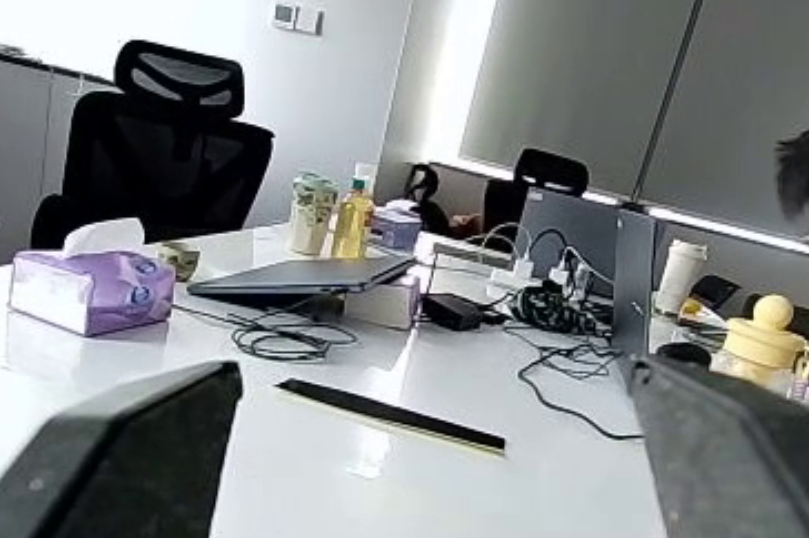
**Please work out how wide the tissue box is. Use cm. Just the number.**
8.4

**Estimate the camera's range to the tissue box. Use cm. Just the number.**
62.4

